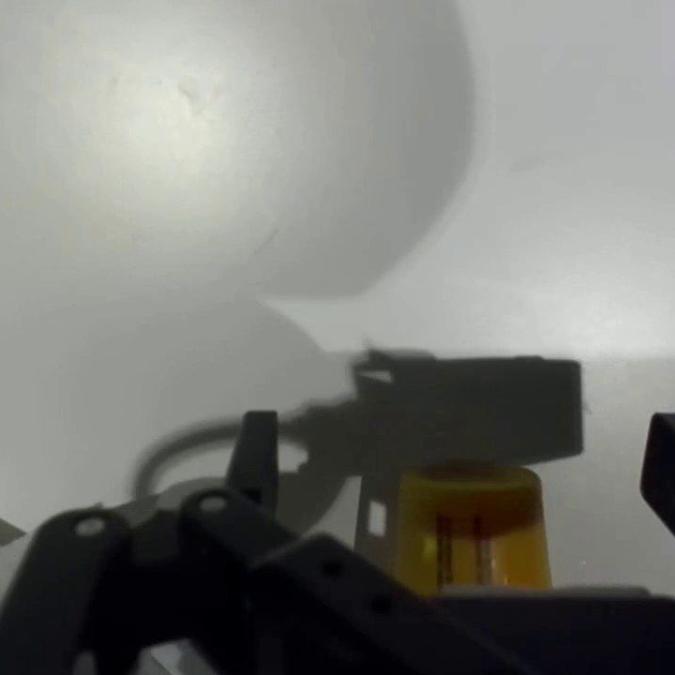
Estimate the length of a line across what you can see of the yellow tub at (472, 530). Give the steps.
Actual span ≈ 3.8 cm
Opposite edges: (397, 532), (544, 524)
Span in the image = √((544 − 397)² + (532 − 524)²) = 147 px
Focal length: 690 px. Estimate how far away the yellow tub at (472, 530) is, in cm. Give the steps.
Distance = focal length × actual span / span in the image = 690 × 3.8 / 147 = 17.8 cm
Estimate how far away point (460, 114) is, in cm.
19.7
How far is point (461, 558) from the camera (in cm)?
16.7
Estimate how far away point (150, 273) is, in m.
0.207
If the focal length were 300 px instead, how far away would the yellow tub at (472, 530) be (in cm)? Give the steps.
Distance = focal length × actual span / span in the image = 300 × 3.8 / 147 = 7.8 cm
